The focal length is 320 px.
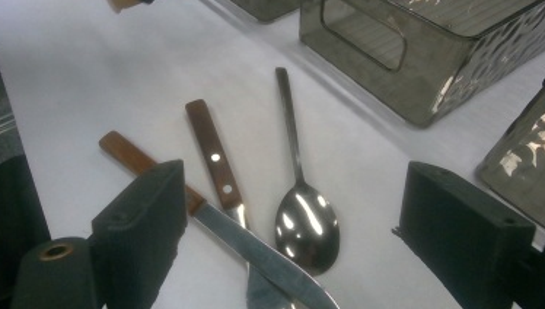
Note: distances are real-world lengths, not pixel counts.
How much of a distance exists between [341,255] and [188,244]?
0.294 feet

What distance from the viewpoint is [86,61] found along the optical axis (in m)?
0.296

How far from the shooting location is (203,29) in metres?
0.326

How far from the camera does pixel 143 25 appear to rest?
0.333m

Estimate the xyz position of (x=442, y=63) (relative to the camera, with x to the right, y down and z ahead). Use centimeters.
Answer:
(10.3, -5.5, 19.4)

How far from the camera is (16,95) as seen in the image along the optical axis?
270mm

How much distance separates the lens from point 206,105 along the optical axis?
0.244 metres

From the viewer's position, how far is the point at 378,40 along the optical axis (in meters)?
0.230

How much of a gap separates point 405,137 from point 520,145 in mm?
71

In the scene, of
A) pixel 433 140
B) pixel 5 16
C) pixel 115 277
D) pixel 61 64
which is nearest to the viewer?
pixel 115 277

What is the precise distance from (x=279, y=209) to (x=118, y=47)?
242 mm

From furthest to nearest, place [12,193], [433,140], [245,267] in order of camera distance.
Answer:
[12,193]
[433,140]
[245,267]

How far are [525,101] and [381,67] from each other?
0.406 ft

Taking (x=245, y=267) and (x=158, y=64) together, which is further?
(x=158, y=64)

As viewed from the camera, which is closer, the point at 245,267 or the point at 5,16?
the point at 245,267

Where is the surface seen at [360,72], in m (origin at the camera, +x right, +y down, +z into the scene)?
(0.071, -0.066, 0.257)

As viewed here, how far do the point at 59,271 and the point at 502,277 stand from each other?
8.7 centimetres

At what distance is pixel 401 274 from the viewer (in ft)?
0.574

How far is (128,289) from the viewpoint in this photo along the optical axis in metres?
0.064

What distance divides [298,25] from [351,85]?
102 mm

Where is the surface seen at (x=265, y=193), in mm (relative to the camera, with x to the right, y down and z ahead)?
(-4, 25, 208)

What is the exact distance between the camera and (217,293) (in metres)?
0.170
